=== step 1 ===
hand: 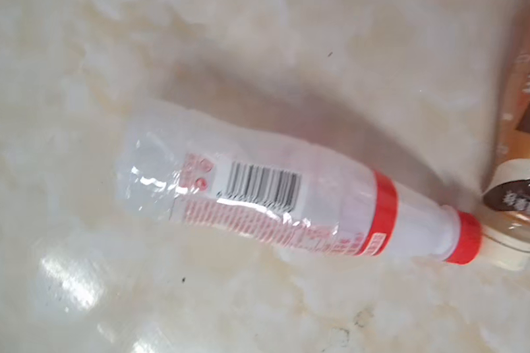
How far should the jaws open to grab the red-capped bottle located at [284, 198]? 5.2 cm
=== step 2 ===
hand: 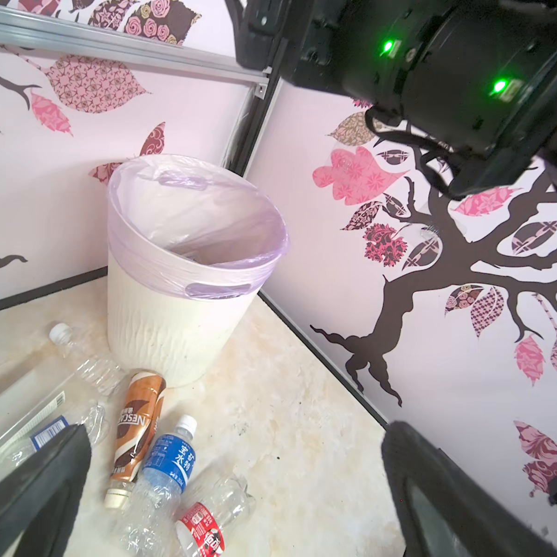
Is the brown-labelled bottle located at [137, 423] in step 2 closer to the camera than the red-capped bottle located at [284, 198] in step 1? no
